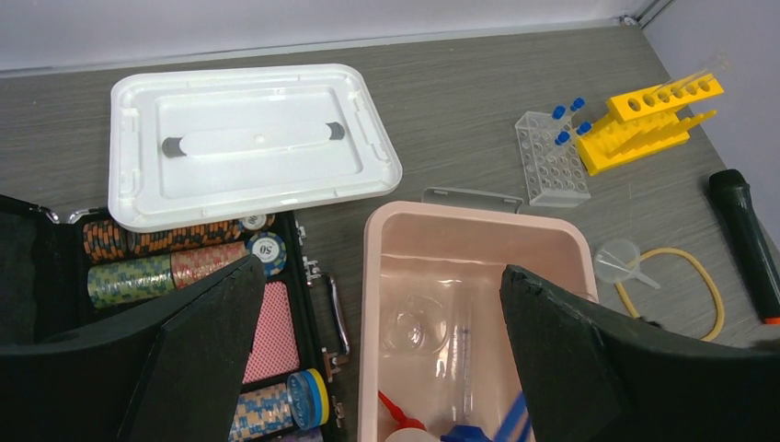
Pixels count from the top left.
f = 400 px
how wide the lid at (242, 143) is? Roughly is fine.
About 0.29 m.
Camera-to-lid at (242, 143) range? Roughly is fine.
About 0.45 m.
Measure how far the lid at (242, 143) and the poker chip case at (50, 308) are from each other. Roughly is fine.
About 0.24 m.
